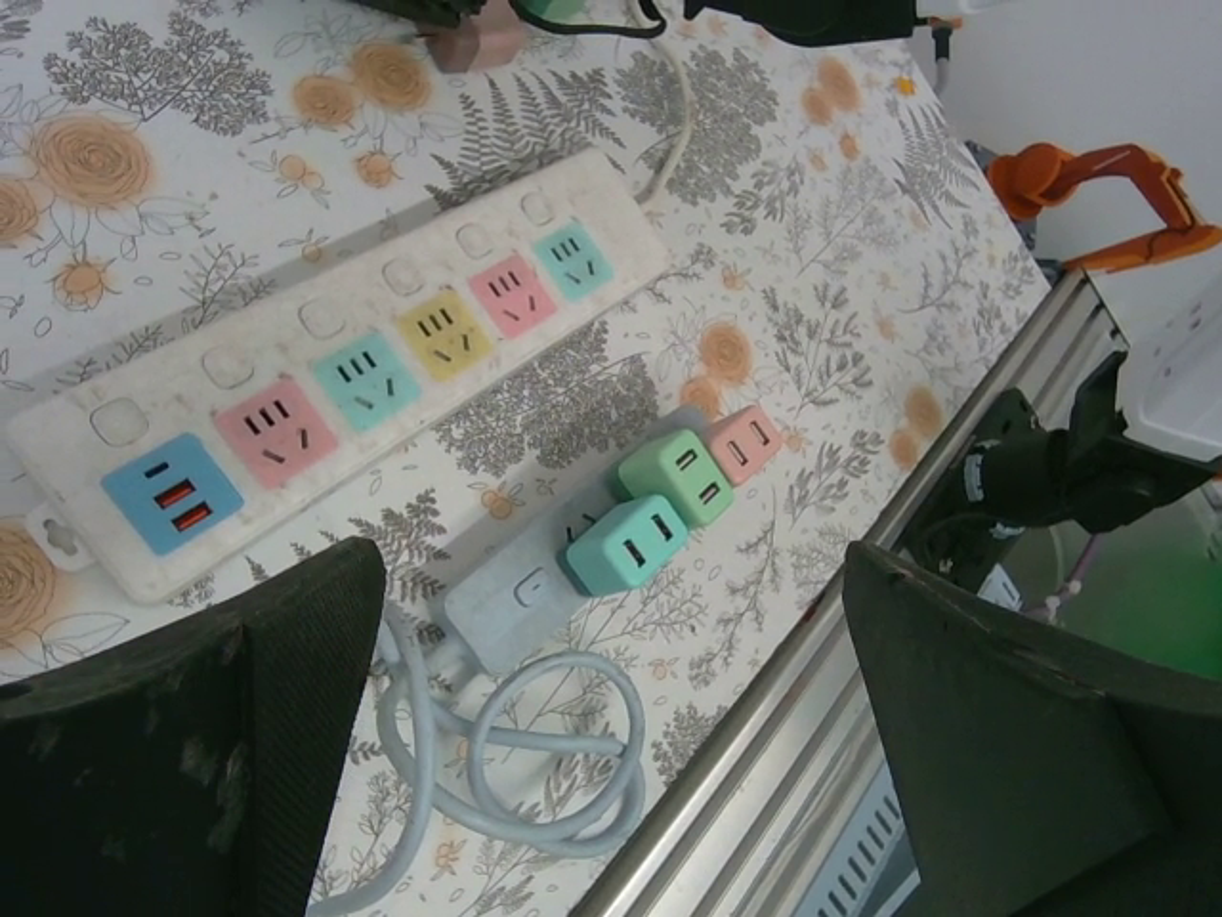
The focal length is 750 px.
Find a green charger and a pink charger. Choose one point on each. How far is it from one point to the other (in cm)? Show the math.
Green charger: at (673, 480), depth ≈ 31.8 cm
Pink charger: at (745, 440), depth ≈ 34.3 cm
Gap in the image plane ≈ 4.0 cm
Depth gap = 34.3 − 31.8 = 2.5 cm
Distance = √(gap in the image plane² + depth gap²) = √(4.0² + 2.5²) = 4.7 cm
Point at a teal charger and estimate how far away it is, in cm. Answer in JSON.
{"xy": [629, 545], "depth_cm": 30.9}
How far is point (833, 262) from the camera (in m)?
0.527
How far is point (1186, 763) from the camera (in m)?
0.061
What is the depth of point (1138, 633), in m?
0.612
